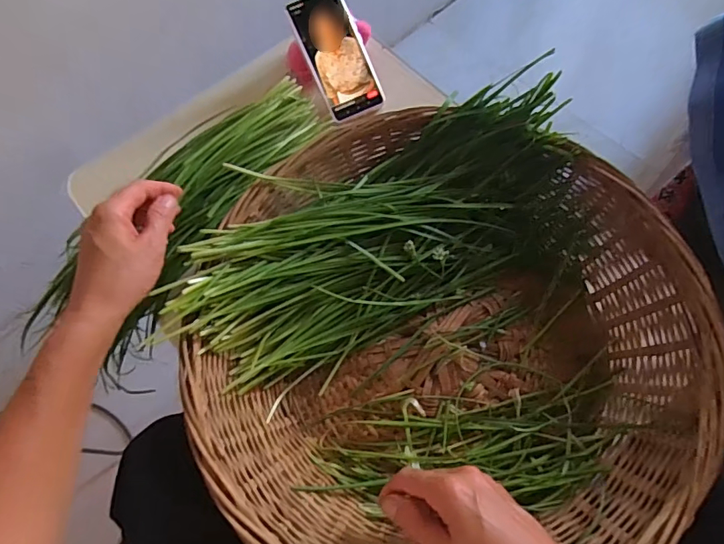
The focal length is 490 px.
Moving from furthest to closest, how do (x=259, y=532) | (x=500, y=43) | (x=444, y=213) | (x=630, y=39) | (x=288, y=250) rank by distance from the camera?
(x=630, y=39) > (x=500, y=43) > (x=444, y=213) > (x=288, y=250) > (x=259, y=532)

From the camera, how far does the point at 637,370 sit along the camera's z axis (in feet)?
1.576

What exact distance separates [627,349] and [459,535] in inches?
10.41

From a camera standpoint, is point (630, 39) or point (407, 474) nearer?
point (407, 474)

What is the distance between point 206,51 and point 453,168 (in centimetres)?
59.0

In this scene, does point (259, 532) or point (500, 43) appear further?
point (500, 43)

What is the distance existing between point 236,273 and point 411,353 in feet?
0.646

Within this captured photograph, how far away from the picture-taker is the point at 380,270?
52.1cm

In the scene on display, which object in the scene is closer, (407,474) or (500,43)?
(407,474)

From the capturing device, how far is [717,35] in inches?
23.86

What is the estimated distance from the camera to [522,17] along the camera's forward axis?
50.82 inches

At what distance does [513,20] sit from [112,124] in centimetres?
101.2

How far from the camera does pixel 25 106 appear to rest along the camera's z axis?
777mm

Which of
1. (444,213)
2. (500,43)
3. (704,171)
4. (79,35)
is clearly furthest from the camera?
(500,43)

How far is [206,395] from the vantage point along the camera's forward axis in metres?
0.453

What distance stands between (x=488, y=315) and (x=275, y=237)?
0.240 metres

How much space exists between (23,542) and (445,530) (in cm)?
28.6

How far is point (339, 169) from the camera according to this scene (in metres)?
0.569

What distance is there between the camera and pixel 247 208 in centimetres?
51.7

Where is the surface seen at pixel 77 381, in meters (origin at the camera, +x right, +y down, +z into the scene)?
(-0.210, 0.081, 0.363)

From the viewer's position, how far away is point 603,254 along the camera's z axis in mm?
522

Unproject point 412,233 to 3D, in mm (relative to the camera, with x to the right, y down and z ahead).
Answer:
(54, -41, 529)

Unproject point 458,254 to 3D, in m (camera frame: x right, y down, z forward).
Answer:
(0.106, -0.019, 0.540)
